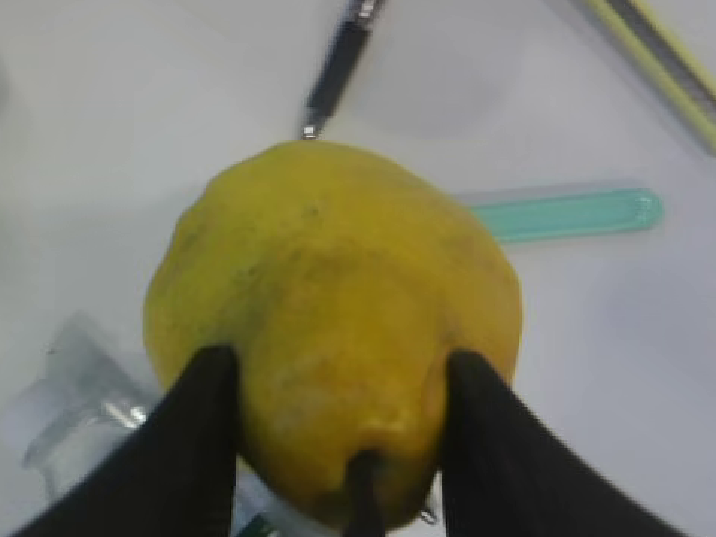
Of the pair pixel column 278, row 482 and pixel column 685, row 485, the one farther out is pixel column 685, row 485.
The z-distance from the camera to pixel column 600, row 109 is 276 mm.
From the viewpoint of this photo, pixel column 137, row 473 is 84 mm away.
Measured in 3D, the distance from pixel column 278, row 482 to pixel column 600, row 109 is 217 mm.
